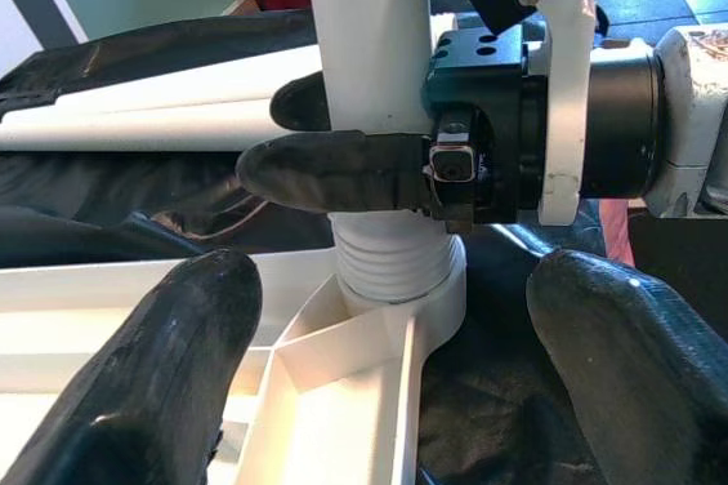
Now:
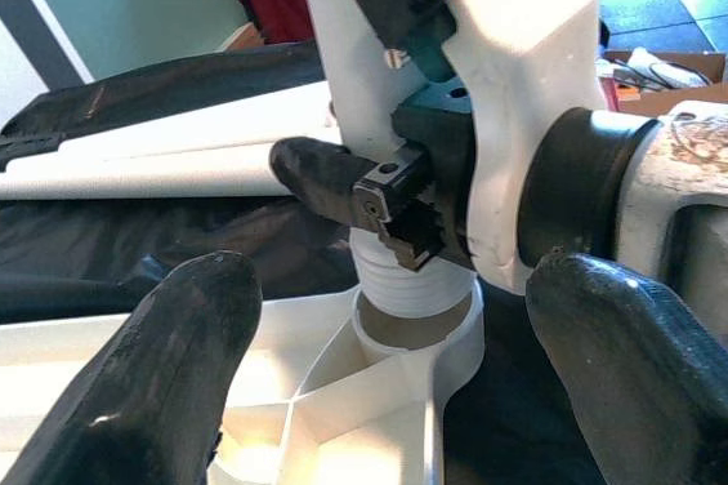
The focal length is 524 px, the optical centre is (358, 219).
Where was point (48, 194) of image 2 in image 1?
[43, 145]
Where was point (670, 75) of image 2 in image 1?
hidden
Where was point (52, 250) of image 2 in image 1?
[46, 199]
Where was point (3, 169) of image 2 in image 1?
out of view
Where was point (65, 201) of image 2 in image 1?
[59, 154]
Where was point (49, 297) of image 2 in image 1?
[44, 239]
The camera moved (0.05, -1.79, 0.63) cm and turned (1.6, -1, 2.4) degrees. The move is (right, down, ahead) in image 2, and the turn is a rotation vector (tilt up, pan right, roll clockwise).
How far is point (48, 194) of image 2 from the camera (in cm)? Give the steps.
Match in image 1: (43, 145)
Lens distortion: small
Without the rotation = (43, 145) rotated by (-1.6, 1, -2.4) degrees = (54, 173)
Shift in y = 173 - 194 = -21 px
Pixels from centre = 173 - 219 = -46 px
Depth = (focal length * move down - pixels from centre * move ahead) / shift = (524 * (-1.79) - (-46) * 0.63) / (-21) = (-937.96 - (-28.98)) / (-21) = -908.98 / (-21) = 43.3 cm
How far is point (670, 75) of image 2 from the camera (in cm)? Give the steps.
Match in image 1: hidden, so can't triangulate
Depth: about 102.7 cm
